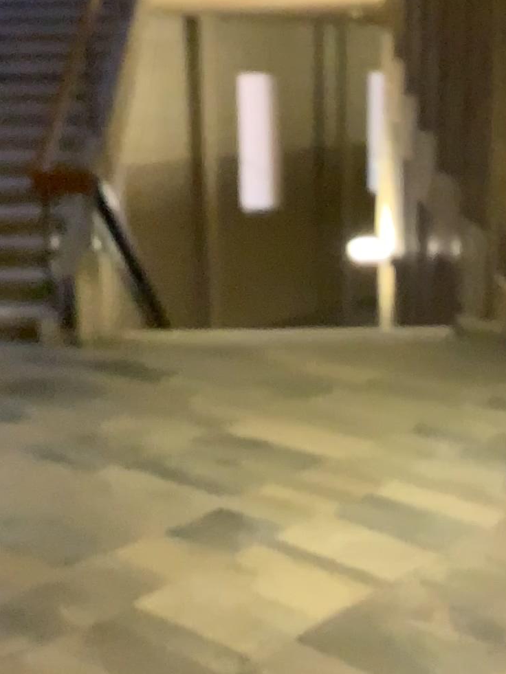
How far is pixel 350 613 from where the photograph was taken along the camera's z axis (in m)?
2.93

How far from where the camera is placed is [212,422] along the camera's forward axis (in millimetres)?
4626

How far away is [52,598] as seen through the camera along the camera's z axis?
3051 millimetres

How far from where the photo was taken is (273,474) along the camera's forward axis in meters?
3.99

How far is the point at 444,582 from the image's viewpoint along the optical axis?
10.2ft

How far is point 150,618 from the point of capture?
2.93 metres
